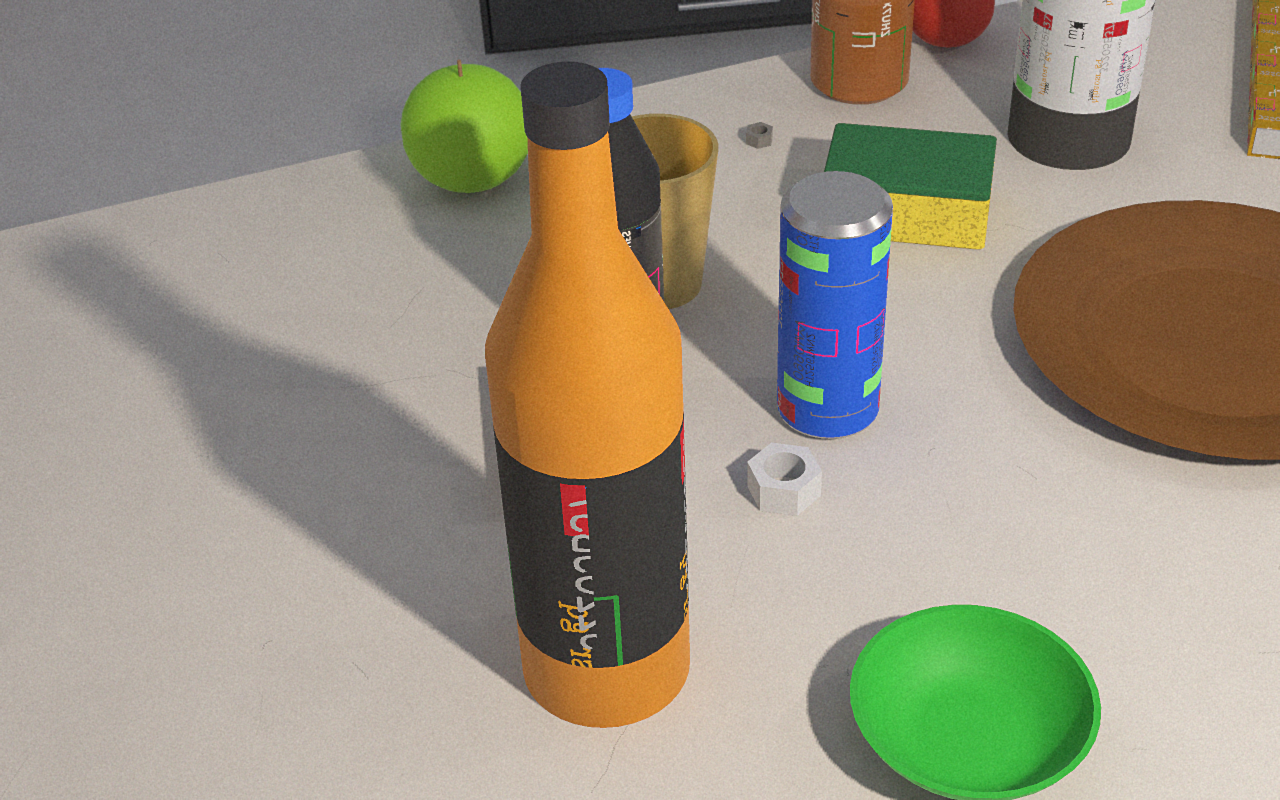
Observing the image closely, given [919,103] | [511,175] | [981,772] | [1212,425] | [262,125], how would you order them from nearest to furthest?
[981,772], [1212,425], [511,175], [919,103], [262,125]

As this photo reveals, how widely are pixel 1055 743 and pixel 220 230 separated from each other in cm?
59.0

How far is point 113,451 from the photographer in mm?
935

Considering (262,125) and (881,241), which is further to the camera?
(262,125)

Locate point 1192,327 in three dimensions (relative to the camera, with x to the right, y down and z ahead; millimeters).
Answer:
(299, -39, 974)

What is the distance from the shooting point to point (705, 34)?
3.069 m

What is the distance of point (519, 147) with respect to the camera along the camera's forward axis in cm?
107.4

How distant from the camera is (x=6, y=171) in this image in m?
2.826

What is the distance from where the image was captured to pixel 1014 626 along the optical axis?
790mm

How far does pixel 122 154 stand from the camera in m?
2.851

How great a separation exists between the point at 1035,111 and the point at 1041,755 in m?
0.465

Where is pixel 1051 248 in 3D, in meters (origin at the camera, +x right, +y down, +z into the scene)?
(0.231, -0.085, 1.010)

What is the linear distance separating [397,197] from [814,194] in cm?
34.0

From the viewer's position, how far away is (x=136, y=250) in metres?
1.070

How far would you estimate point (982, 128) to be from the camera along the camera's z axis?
1.136 meters

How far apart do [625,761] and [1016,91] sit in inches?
20.82

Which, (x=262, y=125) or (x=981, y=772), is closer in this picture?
(x=981, y=772)
